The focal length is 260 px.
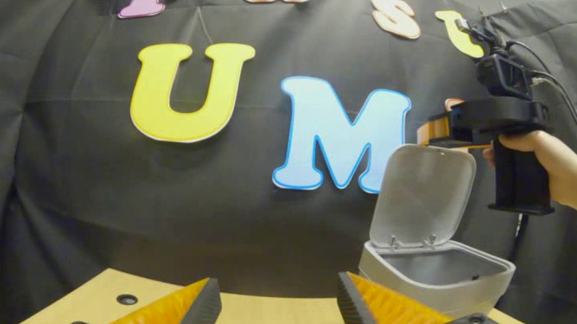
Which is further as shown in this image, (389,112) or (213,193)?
(389,112)

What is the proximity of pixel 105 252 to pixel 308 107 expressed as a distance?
74.7cm

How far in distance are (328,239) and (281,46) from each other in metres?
0.65

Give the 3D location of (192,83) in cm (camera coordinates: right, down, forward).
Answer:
(-26.1, -24.7, 63.6)

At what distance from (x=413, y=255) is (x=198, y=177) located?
526mm

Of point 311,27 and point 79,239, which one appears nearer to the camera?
point 79,239

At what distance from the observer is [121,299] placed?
0.43m

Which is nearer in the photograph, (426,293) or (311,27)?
(426,293)

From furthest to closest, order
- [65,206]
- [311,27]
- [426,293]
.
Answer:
[311,27] > [65,206] > [426,293]

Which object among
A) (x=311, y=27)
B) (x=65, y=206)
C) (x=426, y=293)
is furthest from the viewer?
(x=311, y=27)

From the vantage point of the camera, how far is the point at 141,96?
58.9 cm

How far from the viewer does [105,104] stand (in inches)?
22.46

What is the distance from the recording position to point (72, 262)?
0.53 meters

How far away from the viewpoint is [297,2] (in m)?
0.73

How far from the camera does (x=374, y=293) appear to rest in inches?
4.34

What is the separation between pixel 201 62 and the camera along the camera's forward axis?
64.8cm

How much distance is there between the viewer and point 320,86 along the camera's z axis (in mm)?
679

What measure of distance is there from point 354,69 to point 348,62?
0.099 ft

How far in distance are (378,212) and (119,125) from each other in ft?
2.19

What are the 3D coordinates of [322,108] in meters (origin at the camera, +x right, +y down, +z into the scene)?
(0.092, -0.165, 0.671)

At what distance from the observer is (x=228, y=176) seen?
24.42 inches

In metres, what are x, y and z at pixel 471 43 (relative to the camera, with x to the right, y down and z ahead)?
(0.852, -0.619, 0.834)

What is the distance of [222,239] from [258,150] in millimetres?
274
